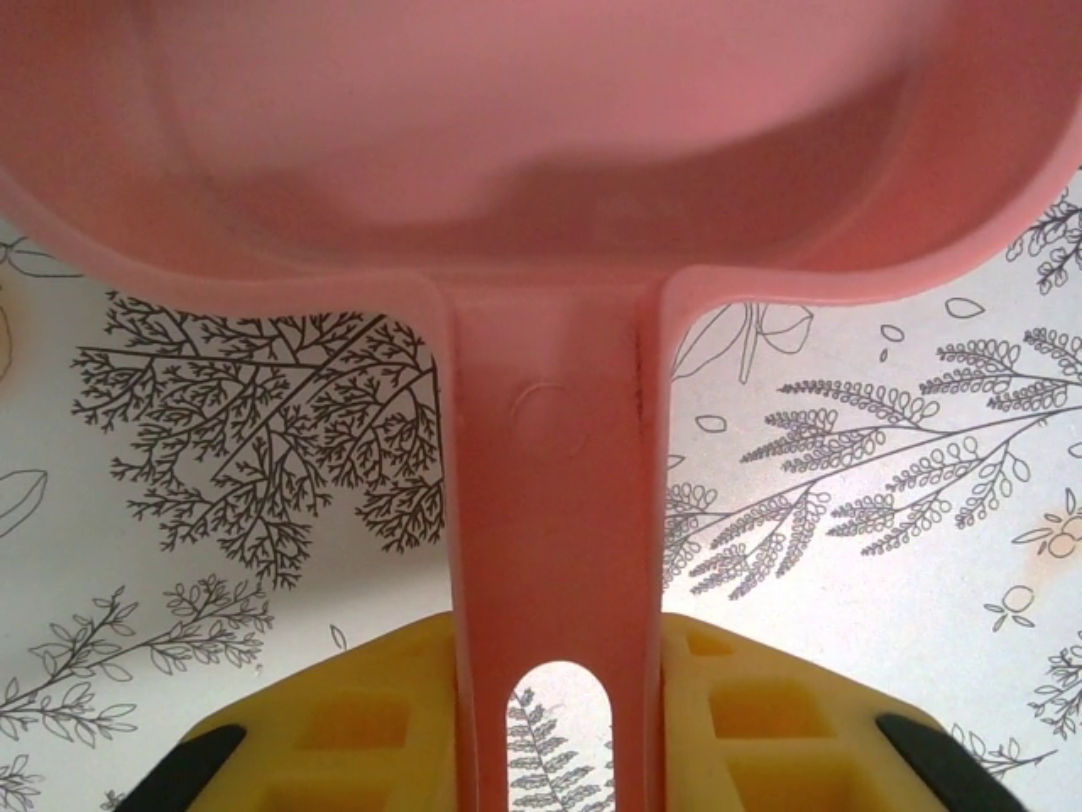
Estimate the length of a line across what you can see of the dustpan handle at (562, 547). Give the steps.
Actual size ~ 2.4 cm
Endpoints: (450, 547), (661, 547)
Apparent size = 661 - 450 = 211 px
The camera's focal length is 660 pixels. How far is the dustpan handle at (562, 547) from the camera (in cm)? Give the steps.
Depth = focal length * actual size / apparent size = 660 * 2.4 / 211 = 7.5 cm
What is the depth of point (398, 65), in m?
0.098
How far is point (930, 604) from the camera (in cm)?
12.3
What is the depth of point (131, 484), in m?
0.108
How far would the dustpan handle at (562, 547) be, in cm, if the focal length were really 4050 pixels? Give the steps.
Depth = focal length * actual size / apparent size = 4050 * 2.4 / 211 = 46.1 cm
